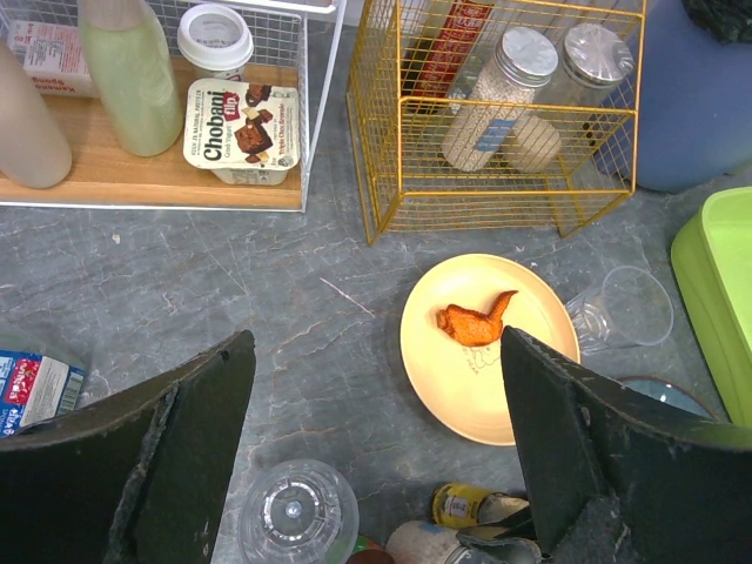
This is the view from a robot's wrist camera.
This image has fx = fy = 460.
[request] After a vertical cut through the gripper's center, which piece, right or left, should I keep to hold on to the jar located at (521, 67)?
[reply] right
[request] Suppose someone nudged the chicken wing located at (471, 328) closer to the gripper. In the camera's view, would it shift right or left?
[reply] left
